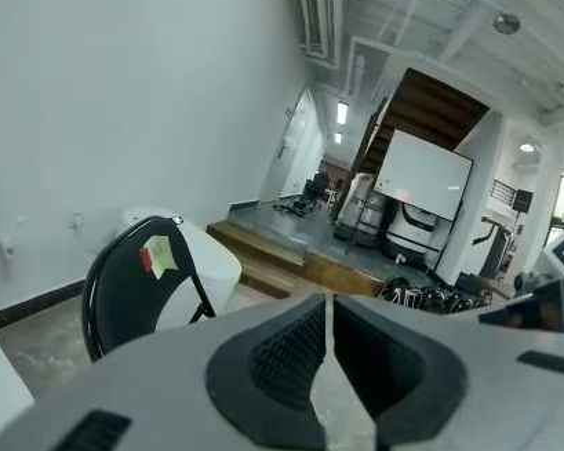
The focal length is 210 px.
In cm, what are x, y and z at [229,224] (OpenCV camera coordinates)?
(-59.8, -0.9, 242.1)

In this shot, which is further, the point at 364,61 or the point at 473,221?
the point at 364,61

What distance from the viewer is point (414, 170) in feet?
7.490

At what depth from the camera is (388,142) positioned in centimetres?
295.2

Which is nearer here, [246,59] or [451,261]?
[246,59]

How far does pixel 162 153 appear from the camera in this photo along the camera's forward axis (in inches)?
48.78

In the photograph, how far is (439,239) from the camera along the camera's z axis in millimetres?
2468

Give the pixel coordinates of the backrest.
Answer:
(135, 279)

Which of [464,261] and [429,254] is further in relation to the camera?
[429,254]

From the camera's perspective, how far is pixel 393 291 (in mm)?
1710

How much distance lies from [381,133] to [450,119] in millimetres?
1119

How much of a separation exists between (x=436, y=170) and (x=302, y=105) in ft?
8.115

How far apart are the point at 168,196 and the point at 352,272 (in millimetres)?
1787

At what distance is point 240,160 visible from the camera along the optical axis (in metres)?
2.272

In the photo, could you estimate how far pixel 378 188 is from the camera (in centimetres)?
241.7

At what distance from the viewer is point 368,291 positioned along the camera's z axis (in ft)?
6.710

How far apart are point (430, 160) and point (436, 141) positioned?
2.086 ft

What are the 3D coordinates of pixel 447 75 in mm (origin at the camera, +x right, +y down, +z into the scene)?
(1797, -1671, 1466)
